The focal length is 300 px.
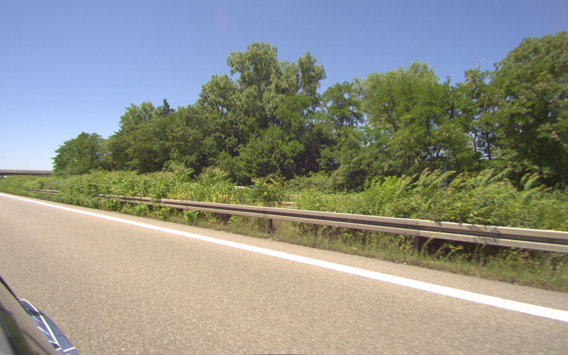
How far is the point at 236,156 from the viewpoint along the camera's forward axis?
51.1 metres

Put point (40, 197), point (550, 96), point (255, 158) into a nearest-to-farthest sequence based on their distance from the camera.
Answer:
point (550, 96)
point (40, 197)
point (255, 158)

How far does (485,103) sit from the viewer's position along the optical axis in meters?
28.5

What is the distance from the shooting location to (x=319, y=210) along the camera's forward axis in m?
7.65

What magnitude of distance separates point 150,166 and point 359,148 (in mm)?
48971

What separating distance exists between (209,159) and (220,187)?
53.8 m

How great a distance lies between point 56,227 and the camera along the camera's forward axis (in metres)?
9.62

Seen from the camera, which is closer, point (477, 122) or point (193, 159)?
point (477, 122)

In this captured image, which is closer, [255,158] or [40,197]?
[40,197]

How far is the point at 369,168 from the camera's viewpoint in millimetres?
35307

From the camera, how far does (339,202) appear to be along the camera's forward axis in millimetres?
7928

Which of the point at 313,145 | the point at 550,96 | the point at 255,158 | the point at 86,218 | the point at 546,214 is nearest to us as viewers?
the point at 546,214

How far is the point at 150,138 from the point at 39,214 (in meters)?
57.1

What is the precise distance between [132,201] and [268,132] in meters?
34.6

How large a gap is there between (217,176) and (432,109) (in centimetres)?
2459

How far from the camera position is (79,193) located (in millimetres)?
18441

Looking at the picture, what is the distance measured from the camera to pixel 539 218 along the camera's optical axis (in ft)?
16.3

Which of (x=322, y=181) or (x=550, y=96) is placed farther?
(x=322, y=181)

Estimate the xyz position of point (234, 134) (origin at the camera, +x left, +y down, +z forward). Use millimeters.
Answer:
(7893, -7241, 51890)

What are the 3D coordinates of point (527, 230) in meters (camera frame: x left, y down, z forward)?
(-3.70, 0.78, 4.41)

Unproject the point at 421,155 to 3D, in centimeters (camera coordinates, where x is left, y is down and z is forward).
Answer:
(-1317, -187, 2749)

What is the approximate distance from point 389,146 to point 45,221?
28478 mm

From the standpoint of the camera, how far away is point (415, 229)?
537 centimetres
